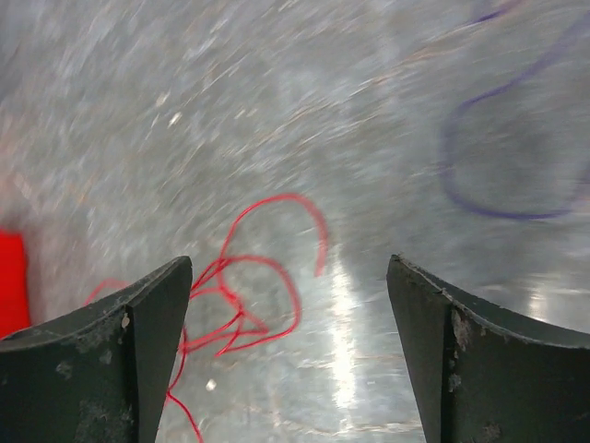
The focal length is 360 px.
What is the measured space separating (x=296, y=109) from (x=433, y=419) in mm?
186

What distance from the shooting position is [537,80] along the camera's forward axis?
0.552 ft

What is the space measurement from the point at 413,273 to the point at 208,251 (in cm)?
17.3

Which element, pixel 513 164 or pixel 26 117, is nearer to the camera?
pixel 513 164

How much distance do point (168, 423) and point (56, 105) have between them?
32.7 centimetres

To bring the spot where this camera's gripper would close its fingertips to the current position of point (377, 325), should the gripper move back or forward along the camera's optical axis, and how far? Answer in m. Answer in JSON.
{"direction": "forward", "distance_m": 0.051}

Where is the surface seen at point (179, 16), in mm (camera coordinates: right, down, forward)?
(-92, -166, 287)

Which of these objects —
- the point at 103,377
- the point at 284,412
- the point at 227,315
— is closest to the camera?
the point at 103,377

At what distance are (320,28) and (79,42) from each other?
0.885 feet

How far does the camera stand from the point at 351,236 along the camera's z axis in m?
0.21

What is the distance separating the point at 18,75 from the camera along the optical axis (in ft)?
1.35

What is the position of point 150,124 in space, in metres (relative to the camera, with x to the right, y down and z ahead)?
(-0.119, -0.081, 0.298)

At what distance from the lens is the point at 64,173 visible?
358 millimetres

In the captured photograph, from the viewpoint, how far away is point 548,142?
0.17m

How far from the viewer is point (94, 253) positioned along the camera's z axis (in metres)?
0.33

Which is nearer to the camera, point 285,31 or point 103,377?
point 103,377

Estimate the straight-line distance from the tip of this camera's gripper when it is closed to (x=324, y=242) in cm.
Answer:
7.2

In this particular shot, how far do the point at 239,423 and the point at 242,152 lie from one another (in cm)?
18.5

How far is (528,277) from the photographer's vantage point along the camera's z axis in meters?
0.17

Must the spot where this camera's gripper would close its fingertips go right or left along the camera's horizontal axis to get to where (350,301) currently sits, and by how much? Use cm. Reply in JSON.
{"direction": "right", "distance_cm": 3.5}

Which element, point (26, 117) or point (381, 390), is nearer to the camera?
point (381, 390)

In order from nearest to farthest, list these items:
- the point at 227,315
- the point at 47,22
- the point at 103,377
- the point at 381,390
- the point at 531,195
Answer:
the point at 103,377 → the point at 531,195 → the point at 381,390 → the point at 227,315 → the point at 47,22

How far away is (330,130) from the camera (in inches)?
8.62

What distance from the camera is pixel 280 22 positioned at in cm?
24.0

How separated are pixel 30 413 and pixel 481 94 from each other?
207 millimetres

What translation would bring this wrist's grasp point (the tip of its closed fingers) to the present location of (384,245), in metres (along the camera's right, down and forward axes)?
(0.053, -0.006, 0.051)

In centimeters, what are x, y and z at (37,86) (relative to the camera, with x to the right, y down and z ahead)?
(-28.1, -14.9, 39.1)
